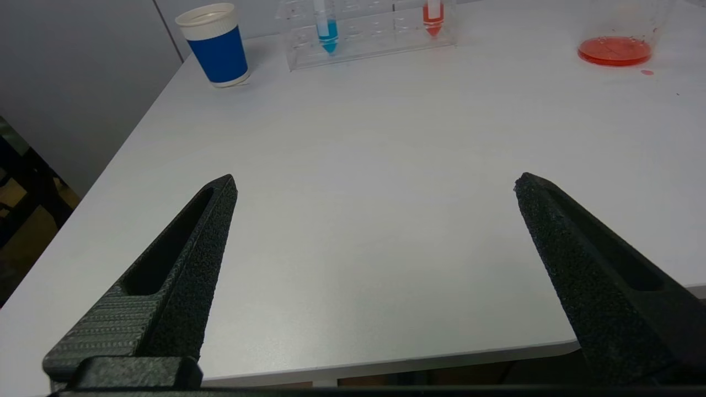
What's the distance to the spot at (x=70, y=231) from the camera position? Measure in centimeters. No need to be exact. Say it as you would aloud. thirty-three centimetres
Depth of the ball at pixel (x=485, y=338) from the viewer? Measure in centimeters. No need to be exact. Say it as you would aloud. not in frame
